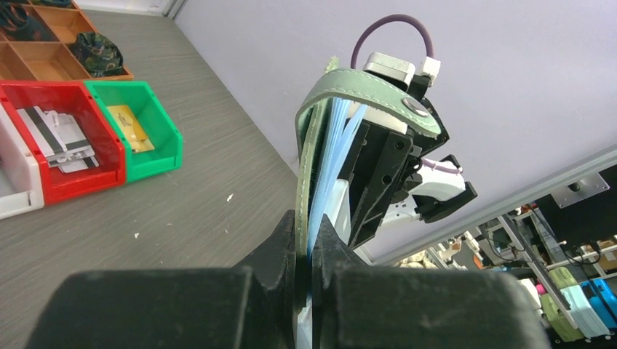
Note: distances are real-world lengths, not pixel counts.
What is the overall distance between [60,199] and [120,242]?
0.355 ft

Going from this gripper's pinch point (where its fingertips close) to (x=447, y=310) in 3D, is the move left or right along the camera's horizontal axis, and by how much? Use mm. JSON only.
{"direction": "right", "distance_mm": 16}

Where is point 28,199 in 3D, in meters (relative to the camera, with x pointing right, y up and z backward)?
(-0.375, -0.031, -0.416)

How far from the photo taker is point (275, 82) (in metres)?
0.921

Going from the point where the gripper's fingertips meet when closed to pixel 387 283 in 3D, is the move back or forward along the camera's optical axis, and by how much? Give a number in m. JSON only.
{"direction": "back", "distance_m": 0.117}

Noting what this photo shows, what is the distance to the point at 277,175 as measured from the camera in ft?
2.981

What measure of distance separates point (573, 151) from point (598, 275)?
4.783m

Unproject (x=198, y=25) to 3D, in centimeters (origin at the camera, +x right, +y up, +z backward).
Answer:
(-33.1, 45.6, -94.5)

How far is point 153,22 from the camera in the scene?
2.857ft

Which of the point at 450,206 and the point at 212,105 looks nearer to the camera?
the point at 450,206

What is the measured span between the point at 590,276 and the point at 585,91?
4.850 meters

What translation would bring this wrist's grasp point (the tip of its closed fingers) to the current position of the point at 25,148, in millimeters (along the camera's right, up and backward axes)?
(-371, 55, -262)

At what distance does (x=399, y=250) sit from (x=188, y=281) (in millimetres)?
1005

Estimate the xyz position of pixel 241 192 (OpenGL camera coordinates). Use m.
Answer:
(-0.162, -0.039, -0.769)

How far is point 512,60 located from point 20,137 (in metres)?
0.909

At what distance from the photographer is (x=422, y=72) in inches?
10.41

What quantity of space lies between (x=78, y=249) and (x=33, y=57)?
355 mm

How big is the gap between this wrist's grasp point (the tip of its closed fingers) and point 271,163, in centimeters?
77.7

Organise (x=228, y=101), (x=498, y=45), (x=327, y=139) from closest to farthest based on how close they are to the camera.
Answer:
(x=327, y=139) < (x=498, y=45) < (x=228, y=101)

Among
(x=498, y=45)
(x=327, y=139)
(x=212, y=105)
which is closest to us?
(x=327, y=139)

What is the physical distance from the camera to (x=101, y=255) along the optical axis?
1.573 feet

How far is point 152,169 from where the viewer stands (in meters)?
0.580

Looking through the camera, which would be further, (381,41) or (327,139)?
(381,41)

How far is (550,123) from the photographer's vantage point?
70.9 cm

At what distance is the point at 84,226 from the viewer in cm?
48.3

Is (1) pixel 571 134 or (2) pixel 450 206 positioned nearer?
(2) pixel 450 206

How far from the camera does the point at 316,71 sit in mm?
865
